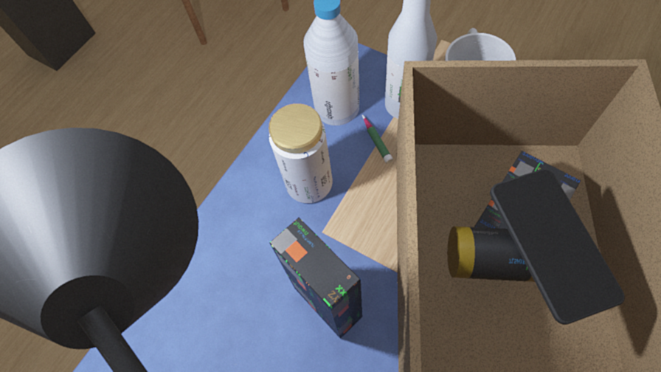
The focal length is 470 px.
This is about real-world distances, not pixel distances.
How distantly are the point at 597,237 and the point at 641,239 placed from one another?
0.097 metres

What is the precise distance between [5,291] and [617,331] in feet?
1.949

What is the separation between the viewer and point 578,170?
0.645 m

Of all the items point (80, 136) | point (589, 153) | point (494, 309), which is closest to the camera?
point (80, 136)

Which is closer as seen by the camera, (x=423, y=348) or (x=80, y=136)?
(x=80, y=136)

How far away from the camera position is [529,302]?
0.573m

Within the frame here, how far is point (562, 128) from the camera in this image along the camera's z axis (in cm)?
62.5

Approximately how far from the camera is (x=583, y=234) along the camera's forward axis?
18.68 inches

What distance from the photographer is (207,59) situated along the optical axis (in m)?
1.951

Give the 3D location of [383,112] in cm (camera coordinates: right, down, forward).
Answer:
(8.1, -11.1, 71.4)

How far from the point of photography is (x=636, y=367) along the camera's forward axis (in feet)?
1.666

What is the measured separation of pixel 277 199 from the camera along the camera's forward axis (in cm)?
66.2

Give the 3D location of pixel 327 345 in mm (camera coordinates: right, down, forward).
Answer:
(-4, 192, 571)

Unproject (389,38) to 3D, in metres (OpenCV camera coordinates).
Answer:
(0.074, -0.185, 0.592)

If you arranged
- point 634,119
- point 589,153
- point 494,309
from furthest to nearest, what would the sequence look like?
1. point 589,153
2. point 494,309
3. point 634,119

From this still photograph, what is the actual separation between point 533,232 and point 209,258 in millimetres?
399

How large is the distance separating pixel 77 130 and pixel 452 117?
461mm

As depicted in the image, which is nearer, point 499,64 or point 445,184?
point 499,64

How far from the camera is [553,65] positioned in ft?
1.708

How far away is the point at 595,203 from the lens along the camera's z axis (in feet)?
1.986

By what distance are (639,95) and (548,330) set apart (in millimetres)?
282

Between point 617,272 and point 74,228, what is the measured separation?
1.845ft
